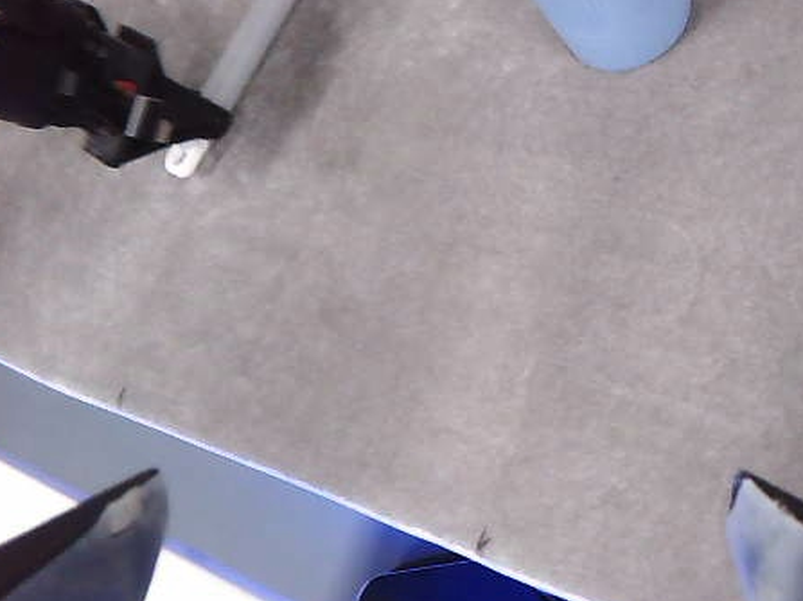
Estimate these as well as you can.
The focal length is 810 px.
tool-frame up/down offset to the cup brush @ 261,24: 7cm up
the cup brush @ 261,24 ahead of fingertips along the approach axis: 37cm
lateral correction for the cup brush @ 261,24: left
